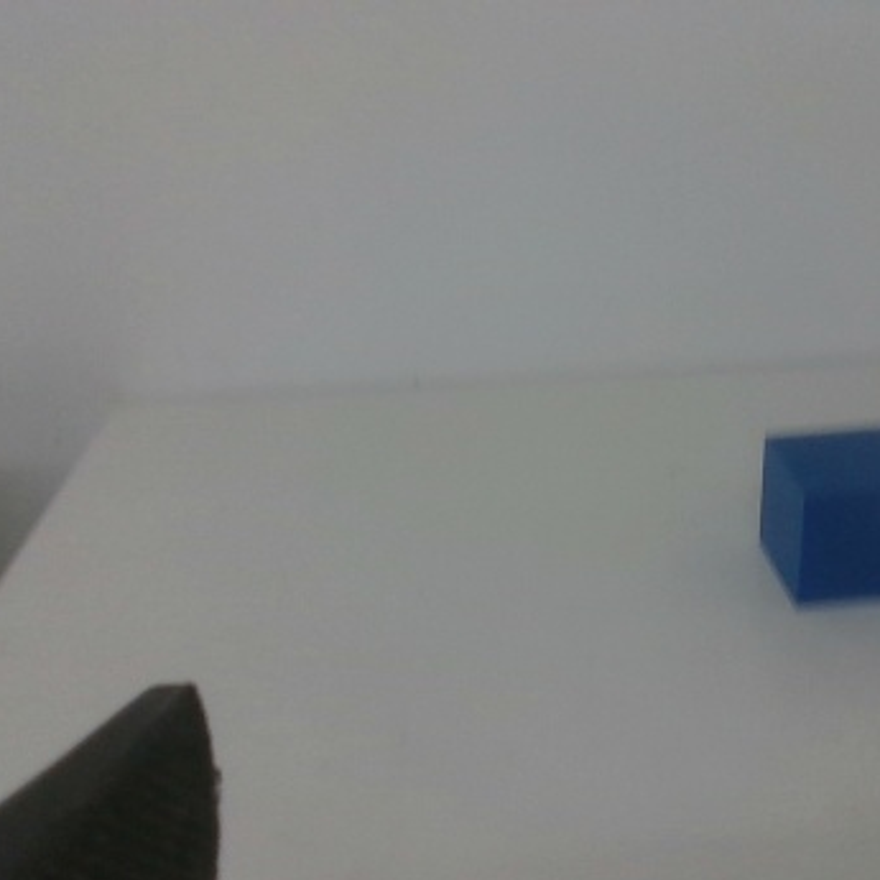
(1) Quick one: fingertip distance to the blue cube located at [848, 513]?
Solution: 32.4 cm
